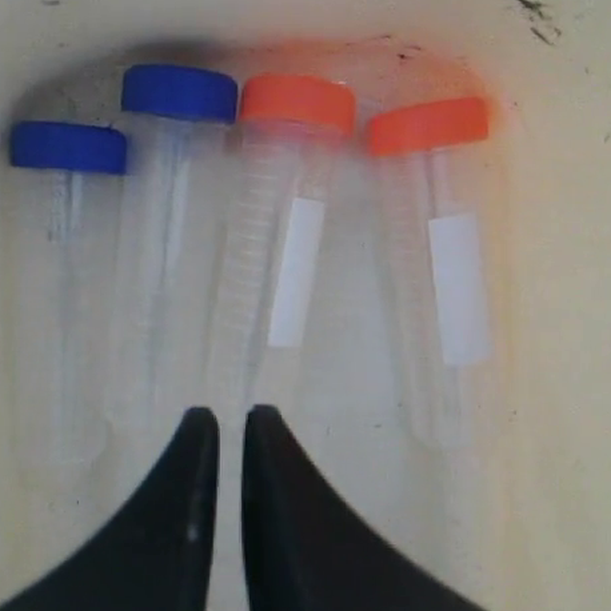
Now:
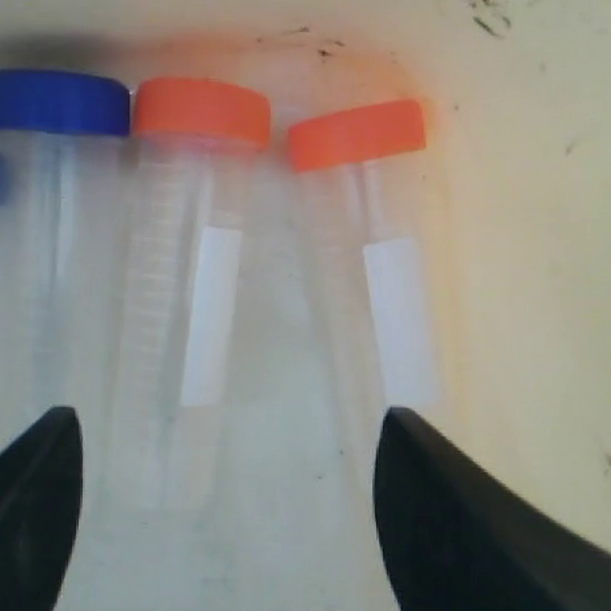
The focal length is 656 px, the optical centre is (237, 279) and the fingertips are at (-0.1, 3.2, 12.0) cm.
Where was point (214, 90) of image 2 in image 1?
[308, 85]
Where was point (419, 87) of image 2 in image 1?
[484, 87]
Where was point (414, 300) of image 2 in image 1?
[472, 270]
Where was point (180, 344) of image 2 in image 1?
[269, 295]
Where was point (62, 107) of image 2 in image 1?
[183, 97]
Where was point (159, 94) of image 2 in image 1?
[263, 88]
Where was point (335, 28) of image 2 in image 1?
[414, 36]
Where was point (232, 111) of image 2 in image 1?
[324, 101]
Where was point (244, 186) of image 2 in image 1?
[329, 165]
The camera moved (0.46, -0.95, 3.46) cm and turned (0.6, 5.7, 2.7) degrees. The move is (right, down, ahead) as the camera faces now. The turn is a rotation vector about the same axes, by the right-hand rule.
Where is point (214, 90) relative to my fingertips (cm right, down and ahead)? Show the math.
Same point in image 1: (308, 85)
Lens distortion: small
Corrected for the turn = (308, 85) rotated by (-0.6, -5.7, -2.7) degrees = (233, 92)
Shift in x = 233 - 214 = 19 px
Pixels from centre = 233 - 237 = -4 px
Depth = (focal length × move right - pixels from centre × move ahead) / shift = (656 × 0.46 - (-4) × 3.46) / 19 = (301.76 - (-13.84)) / 19 = 315.6 / 19 = 16.6 cm
Right of the camera = (x - centre x) × depth / focal length = (214 - 237) × 16.6 / 656 = -0.6 cm
Down from the camera = (y - centre y) × depth / focal length = (90 - 279) × 16.6 / 656 = -4.8 cm
Offset = (right, down, depth) - fingertips = (-0.6, -4.8, 16.6) - (-0.1, 3.2, 12.0) = (-0.5, -8.0, 4.6) cm
Between the fingers? no
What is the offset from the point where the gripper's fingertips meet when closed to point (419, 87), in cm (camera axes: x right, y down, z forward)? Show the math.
Same point in image 1: (484, 87)
Lens distortion: small
Corrected for the turn = (484, 87) rotated by (-0.6, -5.7, -2.7) degrees = (403, 91)
Shift in x = 403 - 419 = -16 px
Pixels from centre = 403 - 237 = 166 px
Depth = (focal length × move right - pixels from centre × move ahead) / shift = (656 × 0.46 - 166 × 3.46) / (-16) = (301.76 - 574.36) / (-16) = -272.6 / (-16) = 17.0 cm
Right of the camera = (x - centre x) × depth / focal length = (419 - 237) × 17.0 / 656 = 4.7 cm
Down from the camera = (y - centre y) × depth / focal length = (87 - 279) × 17.0 / 656 = -5.0 cm
Offset = (right, down, depth) - fingertips = (4.7, -5.0, 17.0) - (-0.1, 3.2, 12.0) = (4.8, -8.2, 5.0) cm
Between the fingers? no
